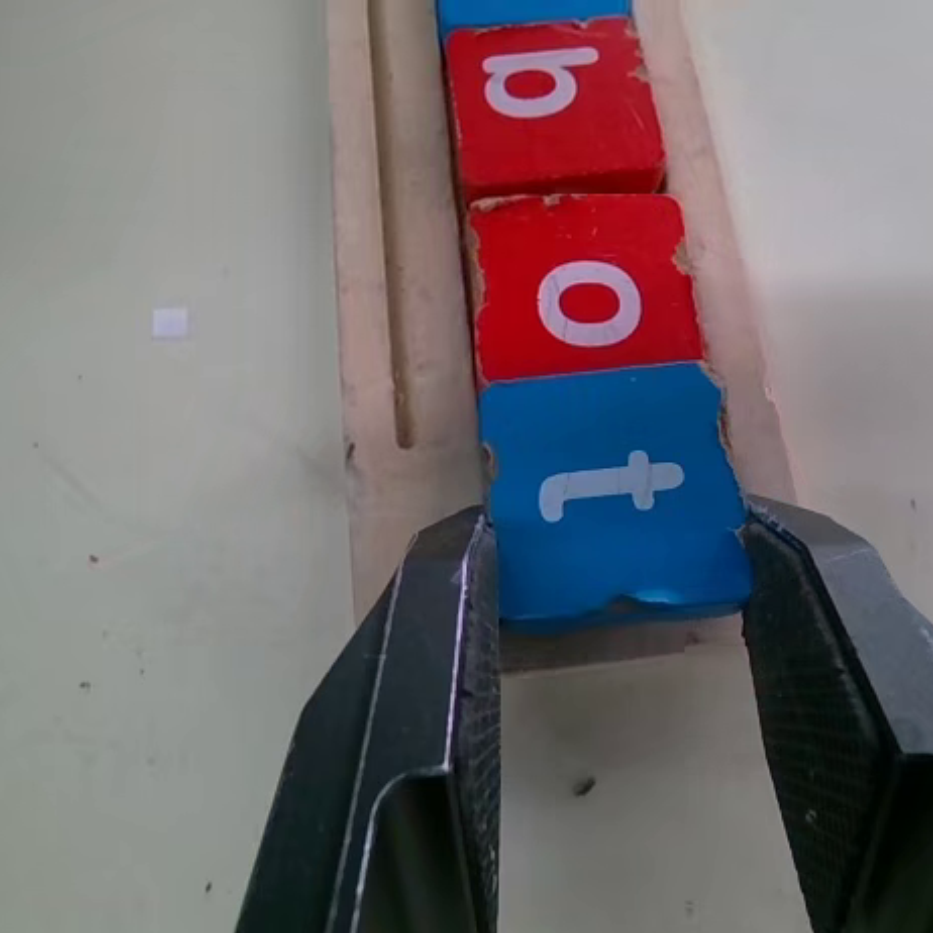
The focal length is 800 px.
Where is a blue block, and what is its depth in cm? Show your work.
Position in the image: (629, 540)
Opposite edges: (602, 371), (628, 617)
Apparent span = sqrt((628 - 602)**2 + (617 - 371)**2) = 247 px
Physical span ~ 3.1 cm
Depth = focal length * physical span / apparent span = 800 * 3.1 / 247 = 10.0 cm
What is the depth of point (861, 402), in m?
0.12
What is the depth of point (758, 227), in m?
0.13
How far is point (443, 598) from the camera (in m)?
0.07
